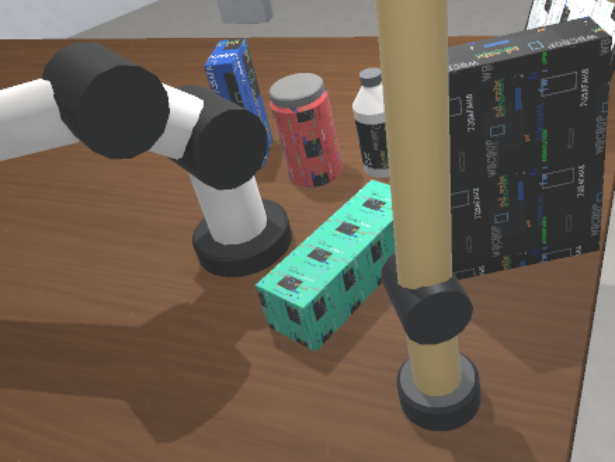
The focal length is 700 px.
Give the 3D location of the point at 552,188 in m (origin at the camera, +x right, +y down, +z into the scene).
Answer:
(0.262, -0.045, 0.745)

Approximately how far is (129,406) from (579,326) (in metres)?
0.49

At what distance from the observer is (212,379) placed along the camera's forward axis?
2.545ft

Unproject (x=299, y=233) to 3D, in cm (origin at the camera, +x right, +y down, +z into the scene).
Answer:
(-1.0, 0.4, 94.4)

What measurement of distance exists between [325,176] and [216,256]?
21.4 centimetres

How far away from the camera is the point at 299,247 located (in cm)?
81.1

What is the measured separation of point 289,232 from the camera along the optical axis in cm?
92.5

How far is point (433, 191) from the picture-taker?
51.3cm

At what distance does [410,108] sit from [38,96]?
436 mm

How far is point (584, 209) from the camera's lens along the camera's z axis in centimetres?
76.7

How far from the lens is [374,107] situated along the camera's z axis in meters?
0.94

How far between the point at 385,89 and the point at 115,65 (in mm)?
321

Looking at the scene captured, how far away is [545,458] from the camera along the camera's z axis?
0.62m

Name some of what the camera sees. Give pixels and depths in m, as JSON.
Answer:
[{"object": "box", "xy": [332, 270], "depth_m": 0.770}, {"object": "bottle", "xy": [371, 124], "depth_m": 0.950}, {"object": "jar", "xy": [306, 129], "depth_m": 0.953}]

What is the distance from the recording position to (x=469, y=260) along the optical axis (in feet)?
2.62
